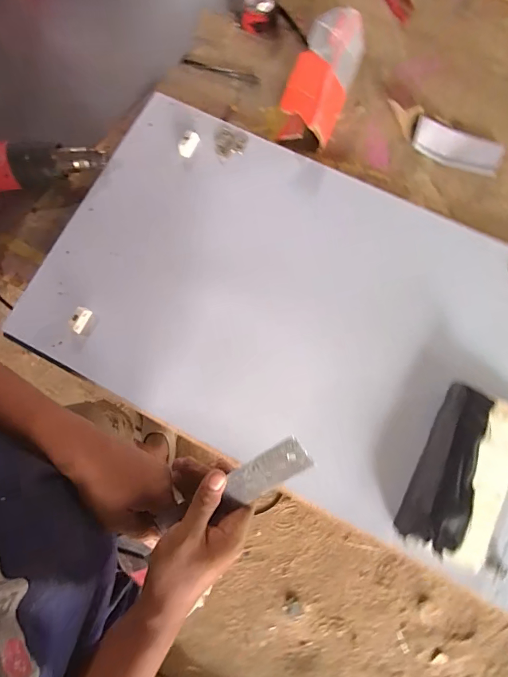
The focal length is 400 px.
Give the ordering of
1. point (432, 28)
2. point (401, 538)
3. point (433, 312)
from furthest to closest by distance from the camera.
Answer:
point (432, 28) → point (433, 312) → point (401, 538)

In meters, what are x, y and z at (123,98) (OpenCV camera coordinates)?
(-0.260, -0.481, 0.800)

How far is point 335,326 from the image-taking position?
0.608m

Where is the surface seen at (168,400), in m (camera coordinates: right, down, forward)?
(-0.129, 0.093, 0.599)

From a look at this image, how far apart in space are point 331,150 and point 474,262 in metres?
0.291

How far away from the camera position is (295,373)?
615 millimetres

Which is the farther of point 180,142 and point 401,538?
point 180,142

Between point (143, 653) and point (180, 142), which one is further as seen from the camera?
point (180, 142)

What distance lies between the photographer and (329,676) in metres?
1.287

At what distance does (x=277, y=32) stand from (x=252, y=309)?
0.521 m

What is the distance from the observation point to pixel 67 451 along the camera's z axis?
399mm

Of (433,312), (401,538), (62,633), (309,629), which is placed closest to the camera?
(62,633)

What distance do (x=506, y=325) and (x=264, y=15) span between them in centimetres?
66.9

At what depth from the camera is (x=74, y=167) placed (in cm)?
64.1

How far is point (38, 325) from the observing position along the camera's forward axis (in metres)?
0.608

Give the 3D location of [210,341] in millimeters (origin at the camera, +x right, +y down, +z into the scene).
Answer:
(-67, 5, 615)

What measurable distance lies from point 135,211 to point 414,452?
1.850 ft

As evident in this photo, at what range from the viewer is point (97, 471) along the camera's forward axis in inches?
15.87

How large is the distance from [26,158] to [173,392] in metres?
0.422

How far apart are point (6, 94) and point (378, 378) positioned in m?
0.866

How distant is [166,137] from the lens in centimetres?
66.0

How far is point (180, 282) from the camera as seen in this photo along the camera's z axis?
632 mm

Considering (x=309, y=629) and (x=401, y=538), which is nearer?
(x=401, y=538)
